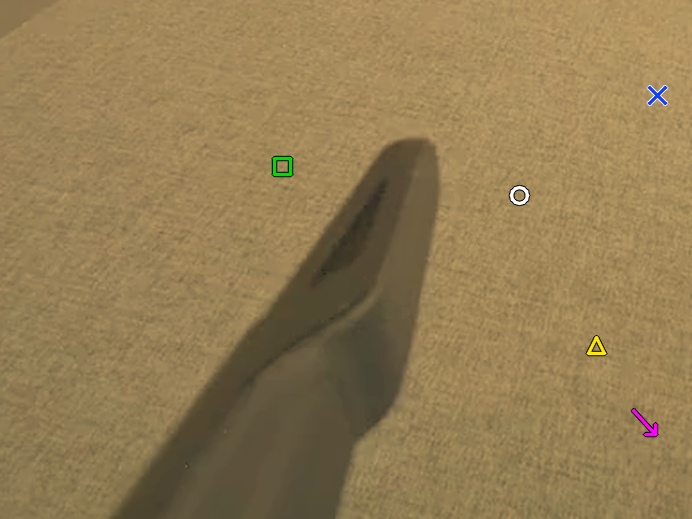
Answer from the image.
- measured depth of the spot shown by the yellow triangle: 0.240m
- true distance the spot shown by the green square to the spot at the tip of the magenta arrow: 0.139m
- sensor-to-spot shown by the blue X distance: 0.325m
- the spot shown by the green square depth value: 0.288m
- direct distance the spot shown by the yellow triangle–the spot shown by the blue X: 0.132m
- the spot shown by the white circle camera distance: 0.283m
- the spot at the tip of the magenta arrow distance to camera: 0.220m
